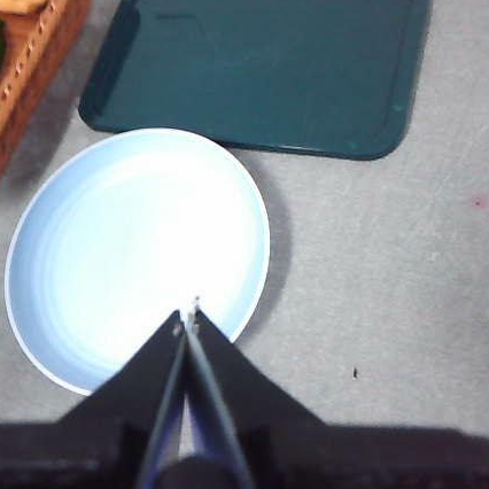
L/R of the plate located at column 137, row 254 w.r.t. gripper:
left
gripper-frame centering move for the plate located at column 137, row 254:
left: 0.038 m, then down: 0.091 m
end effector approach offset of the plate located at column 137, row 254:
0.250 m
